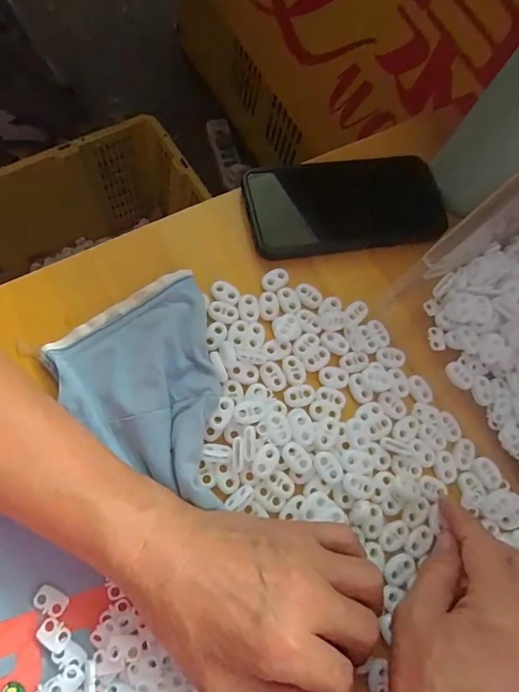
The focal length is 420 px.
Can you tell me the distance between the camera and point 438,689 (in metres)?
0.192

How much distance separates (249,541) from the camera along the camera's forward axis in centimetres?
23.3

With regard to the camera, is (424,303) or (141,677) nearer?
(141,677)

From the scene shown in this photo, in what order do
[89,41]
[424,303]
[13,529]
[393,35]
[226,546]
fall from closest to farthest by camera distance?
[226,546] < [13,529] < [424,303] < [393,35] < [89,41]

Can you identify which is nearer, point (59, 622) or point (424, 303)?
point (59, 622)

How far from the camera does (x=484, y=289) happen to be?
1.042 ft

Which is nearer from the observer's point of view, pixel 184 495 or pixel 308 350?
pixel 184 495

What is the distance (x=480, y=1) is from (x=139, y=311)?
38.9cm

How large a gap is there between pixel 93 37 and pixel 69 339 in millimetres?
1129

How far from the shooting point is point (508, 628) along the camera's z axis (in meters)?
0.199

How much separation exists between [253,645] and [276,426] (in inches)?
4.84

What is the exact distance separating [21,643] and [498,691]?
0.811 ft

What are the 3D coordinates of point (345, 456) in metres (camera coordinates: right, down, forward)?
(0.059, 0.076, 0.287)

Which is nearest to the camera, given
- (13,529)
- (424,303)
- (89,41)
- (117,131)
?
(13,529)

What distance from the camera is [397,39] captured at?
438 millimetres

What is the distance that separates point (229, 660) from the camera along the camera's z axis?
0.204m

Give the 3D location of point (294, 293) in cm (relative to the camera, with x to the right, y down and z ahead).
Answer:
(2.6, -4.0, 31.9)

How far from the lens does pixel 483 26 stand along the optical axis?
1.208 ft

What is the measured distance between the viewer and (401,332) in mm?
321

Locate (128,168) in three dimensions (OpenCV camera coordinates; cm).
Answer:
(-22.1, -30.1, 70.9)

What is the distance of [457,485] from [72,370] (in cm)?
27.8

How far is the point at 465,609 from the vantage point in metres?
0.209

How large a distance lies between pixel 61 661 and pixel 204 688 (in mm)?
89
